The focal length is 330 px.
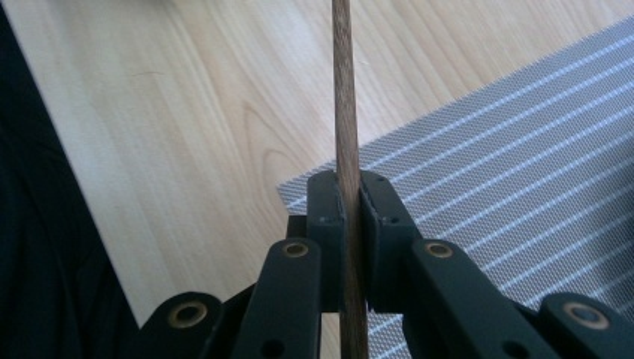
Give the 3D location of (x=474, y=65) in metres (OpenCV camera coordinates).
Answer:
(0.096, -0.069, 0.196)

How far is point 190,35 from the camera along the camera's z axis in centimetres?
19.3

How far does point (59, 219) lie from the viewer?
0.213m

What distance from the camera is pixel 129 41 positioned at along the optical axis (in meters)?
0.191

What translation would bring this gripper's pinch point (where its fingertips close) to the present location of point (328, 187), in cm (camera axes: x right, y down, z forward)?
(-0.5, -0.4, -1.5)

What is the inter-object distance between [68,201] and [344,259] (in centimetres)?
22.9

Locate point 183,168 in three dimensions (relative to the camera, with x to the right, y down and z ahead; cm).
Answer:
(-7.3, -0.6, 17.7)

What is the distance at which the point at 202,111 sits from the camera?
0.604 feet

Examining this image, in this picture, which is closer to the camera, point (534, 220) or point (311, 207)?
point (311, 207)

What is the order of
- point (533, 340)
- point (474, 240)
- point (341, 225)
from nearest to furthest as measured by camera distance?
point (533, 340) → point (341, 225) → point (474, 240)

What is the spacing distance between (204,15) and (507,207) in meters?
0.209

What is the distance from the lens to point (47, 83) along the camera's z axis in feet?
0.603

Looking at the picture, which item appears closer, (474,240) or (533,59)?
(474,240)

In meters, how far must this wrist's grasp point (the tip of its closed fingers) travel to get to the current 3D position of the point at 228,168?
0.088

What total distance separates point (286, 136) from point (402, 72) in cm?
8.0

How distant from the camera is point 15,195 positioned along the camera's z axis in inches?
7.80

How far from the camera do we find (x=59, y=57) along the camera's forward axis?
18.7 cm

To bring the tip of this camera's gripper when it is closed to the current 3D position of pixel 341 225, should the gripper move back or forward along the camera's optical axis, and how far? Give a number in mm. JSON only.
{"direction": "back", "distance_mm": 34}

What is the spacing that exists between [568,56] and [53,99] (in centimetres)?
30.6

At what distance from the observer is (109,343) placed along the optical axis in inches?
8.19

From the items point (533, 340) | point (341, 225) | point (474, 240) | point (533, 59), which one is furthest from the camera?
point (533, 59)

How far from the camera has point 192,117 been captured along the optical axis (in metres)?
0.183

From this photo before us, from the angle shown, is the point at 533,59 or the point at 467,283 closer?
the point at 467,283

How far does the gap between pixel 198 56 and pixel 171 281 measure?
0.419 ft

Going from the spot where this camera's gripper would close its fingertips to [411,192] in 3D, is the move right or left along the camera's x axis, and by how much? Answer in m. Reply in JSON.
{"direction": "right", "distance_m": 0.044}

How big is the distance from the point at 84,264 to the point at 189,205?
0.365ft

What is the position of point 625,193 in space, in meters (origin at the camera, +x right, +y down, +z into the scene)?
(0.176, 0.008, 0.184)
